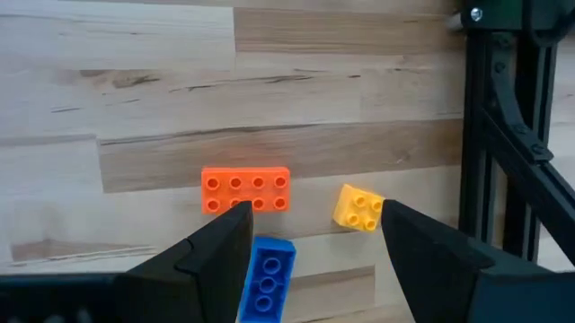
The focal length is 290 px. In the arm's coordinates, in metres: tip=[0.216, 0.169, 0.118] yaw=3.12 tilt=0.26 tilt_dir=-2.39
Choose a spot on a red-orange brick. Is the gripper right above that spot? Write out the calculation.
Red-orange brick: pixel (246, 190)
Going straight down, the gripper lands at: (275, 156)
Offset right in the picture ≈ -0.025 m
Offset up in the picture ≈ -0.023 m
Picture right, in the arm's axes = (cos(yaw), sin(yaw)) = (cos(3.12), sin(3.12)) = (-1.000, 0.022)
Picture up, in the arm's axes = (-sin(yaw), cos(yaw)) = (-0.022, -1.000)
Move = offset right * picture right + offset up * picture up = -0.025 * (-1.000, 0.022) + (-0.023) * (-0.022, -1.000) = (0.026, 0.022) m
Goal = tip + move = (0.216, 0.169) + (0.026, 0.022) = (0.242, 0.191) m
Length of the move = sqrt(0.026^2 + 0.022^2) = 0.034 m
Lined up (within 0.02 m)? 0.034 >= 0.02, so no
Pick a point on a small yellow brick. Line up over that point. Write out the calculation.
Small yellow brick: pixel (358, 208)
Going straight down, the gripper lands at: (275, 156)
Offset right in the picture ≈ 0.066 m
Offset up in the picture ≈ -0.043 m
Picture right, in the arm's axes = (cos(yaw), sin(yaw)) = (cos(3.12), sin(3.12)) = (-1.000, 0.022)
Picture up, in the arm's axes = (-sin(yaw), cos(yaw)) = (-0.022, -1.000)
Move = offset right * picture right + offset up * picture up = 0.066 * (-1.000, 0.022) + (-0.043) * (-0.022, -1.000) = (-0.065, 0.044) m
Goal = tip + move = (0.216, 0.169) + (-0.065, 0.044) = (0.151, 0.213) m
Length of the move = sqrt((-0.065)^2 + 0.044^2) = 0.078 m
Lined up before the move (within 0.02 m)? 0.078 >= 0.02, so no
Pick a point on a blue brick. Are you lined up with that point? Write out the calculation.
Blue brick: pixel (268, 274)
Going straight down, the gripper lands at: (275, 156)
Offset right in the picture ≈ -0.010 m
Offset up in the picture ≈ -0.090 m
Picture right, in the arm's axes = (cos(yaw), sin(yaw)) = (cos(3.12), sin(3.12)) = (-1.000, 0.022)
Picture up, in the arm's axes = (-sin(yaw), cos(yaw)) = (-0.022, -1.000)
Move = offset right * picture right + offset up * picture up = -0.010 * (-1.000, 0.022) + (-0.090) * (-0.022, -1.000) = (0.012, 0.090) m
Goal = tip + move = (0.216, 0.169) + (0.012, 0.090) = (0.228, 0.259) m
Length of the move = sqrt(0.012^2 + 0.090^2) = 0.091 m
Lined up (within 0.02 m)? 0.091 >= 0.02, so no
